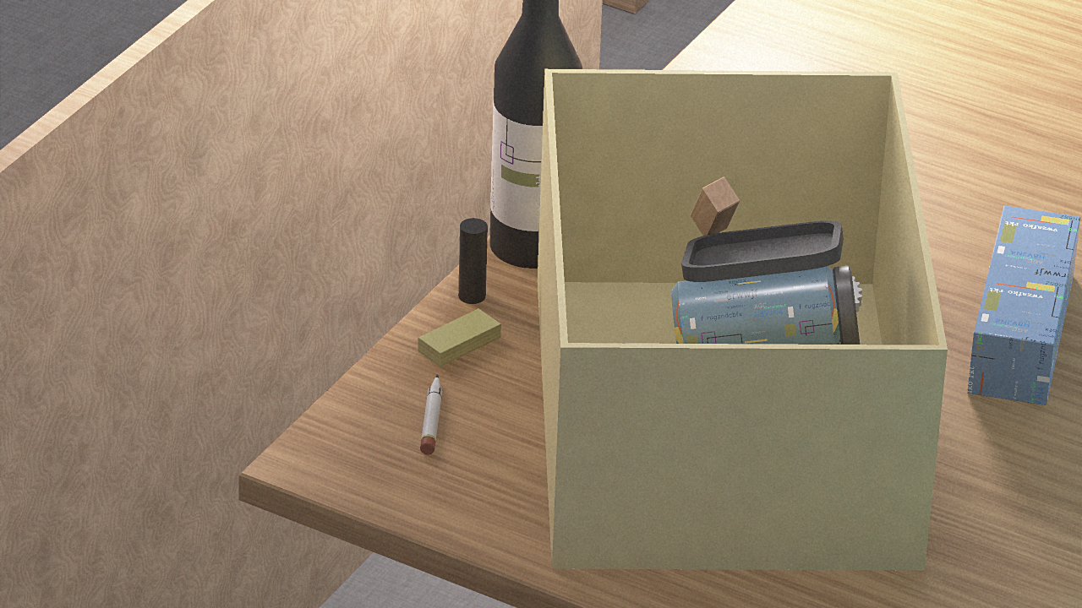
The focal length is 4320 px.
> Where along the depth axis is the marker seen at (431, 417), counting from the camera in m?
about 3.60 m
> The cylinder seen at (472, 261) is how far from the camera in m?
about 3.73 m
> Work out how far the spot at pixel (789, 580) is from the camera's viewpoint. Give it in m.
about 3.46 m
